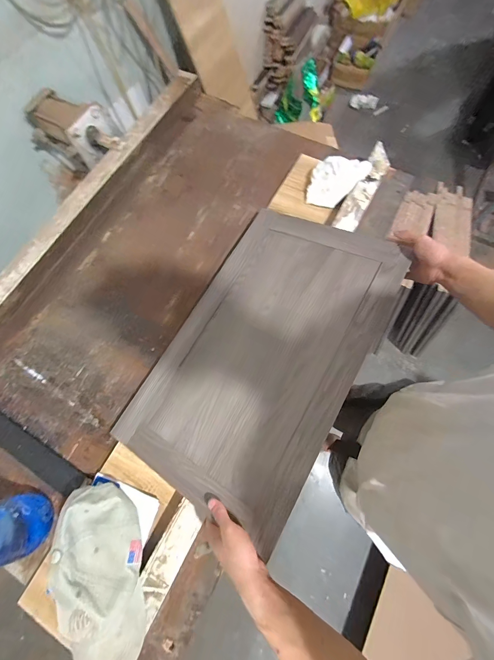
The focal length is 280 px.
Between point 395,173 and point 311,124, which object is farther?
point 311,124

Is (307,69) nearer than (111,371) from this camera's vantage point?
No

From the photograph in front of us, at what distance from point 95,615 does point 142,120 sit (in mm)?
1180

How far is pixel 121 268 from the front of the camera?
0.746 metres

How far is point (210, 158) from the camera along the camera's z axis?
855 millimetres

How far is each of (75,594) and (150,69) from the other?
1.664m

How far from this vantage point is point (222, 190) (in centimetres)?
82.7

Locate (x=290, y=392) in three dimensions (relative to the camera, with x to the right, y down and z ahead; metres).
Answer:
(0.088, 0.125, 0.559)

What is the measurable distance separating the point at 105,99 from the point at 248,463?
4.514 feet

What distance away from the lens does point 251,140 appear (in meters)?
0.850

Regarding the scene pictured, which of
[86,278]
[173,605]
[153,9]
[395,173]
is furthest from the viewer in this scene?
[153,9]

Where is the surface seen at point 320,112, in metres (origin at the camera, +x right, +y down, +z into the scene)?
(0.410, -1.219, 1.560)

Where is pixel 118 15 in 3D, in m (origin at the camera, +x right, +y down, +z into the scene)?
(-0.440, -1.072, 0.951)

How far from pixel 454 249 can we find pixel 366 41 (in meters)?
2.011

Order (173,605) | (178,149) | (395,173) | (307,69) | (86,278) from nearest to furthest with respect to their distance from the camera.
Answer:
(173,605) → (86,278) → (395,173) → (178,149) → (307,69)

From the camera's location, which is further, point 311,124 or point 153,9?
point 311,124

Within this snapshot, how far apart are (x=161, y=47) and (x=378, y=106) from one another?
157.7cm

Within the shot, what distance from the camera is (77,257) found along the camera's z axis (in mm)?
804

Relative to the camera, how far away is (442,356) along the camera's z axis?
1.304 metres

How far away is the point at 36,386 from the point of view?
662mm

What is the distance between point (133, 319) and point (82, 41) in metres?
0.984

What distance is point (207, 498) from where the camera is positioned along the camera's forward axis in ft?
1.633

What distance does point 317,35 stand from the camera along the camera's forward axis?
1876 mm
